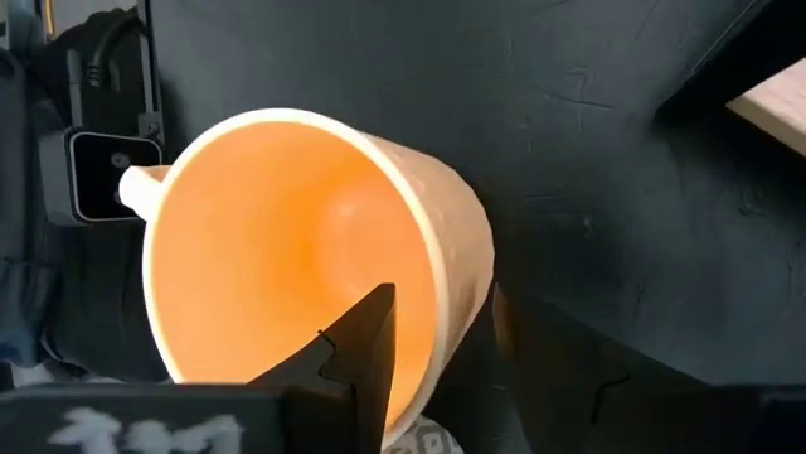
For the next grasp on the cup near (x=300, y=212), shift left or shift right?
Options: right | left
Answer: left
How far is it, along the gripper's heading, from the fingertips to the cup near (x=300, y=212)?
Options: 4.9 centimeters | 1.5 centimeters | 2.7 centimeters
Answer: 4.9 centimeters
